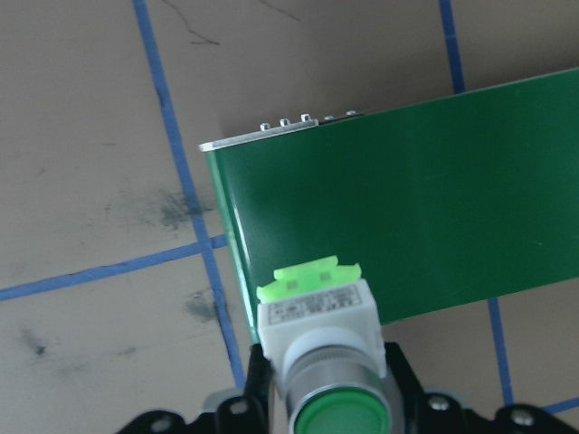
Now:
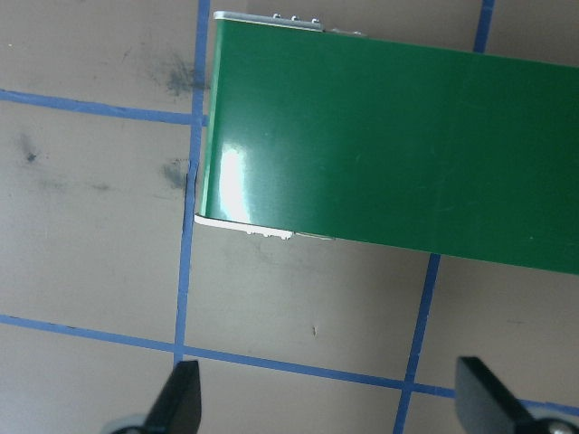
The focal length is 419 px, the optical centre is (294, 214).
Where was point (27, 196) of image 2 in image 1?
[50, 392]
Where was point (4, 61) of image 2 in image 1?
out of view
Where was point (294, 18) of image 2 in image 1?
[283, 122]
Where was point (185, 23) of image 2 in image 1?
[159, 156]
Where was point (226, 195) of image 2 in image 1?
hidden
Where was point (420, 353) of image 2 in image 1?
[509, 383]
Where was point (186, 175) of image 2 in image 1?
[214, 304]
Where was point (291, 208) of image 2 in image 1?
hidden
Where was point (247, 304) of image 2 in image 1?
hidden
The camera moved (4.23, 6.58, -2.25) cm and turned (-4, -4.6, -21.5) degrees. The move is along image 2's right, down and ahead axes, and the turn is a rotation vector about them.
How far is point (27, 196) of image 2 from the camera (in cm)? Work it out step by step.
Match in image 1: (50, 392)
Lens distortion: small
Without the rotation = (50, 392) rotated by (4, 4.6, 21.5) degrees = (57, 264)
Parallax in y = 264 - 196 = 68 px
Pixels from centre = 264 - 214 = 50 px
Depth = (focal length · move down - pixels from centre · move ahead) / parallax = (419 · 6.58 - 50 · (-2.25)) / 68 = (2757.02 - (-112.5)) / 68 = 2869.52 / 68 = 42.2 cm
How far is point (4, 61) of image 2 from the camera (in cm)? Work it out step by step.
Match in image 1: out of view, so can't triangulate
Depth by eye ≈ 39.6 cm
